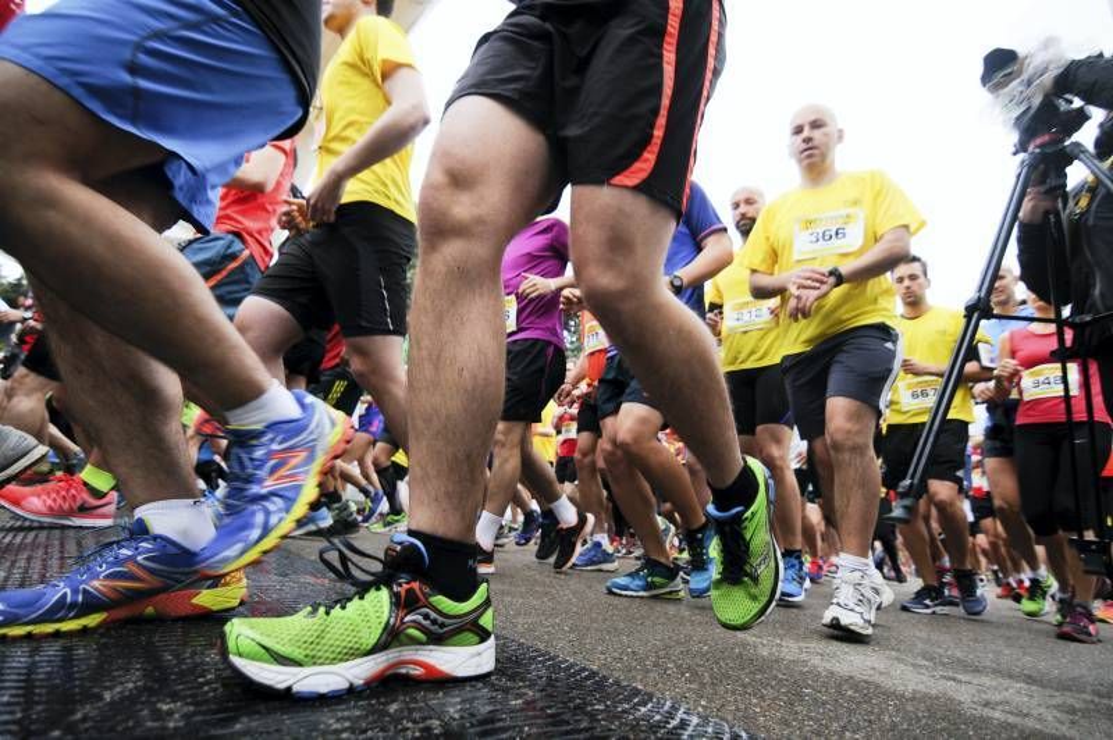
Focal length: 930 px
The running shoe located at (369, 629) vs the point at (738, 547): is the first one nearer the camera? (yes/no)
Yes.
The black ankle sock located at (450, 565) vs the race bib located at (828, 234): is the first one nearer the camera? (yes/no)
Yes.
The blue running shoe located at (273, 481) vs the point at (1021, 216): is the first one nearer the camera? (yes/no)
Yes.
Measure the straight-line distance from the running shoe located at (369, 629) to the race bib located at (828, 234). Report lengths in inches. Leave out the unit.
76.9
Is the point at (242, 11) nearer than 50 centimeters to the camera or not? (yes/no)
No.
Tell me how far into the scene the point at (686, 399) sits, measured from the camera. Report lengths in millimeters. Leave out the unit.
1239
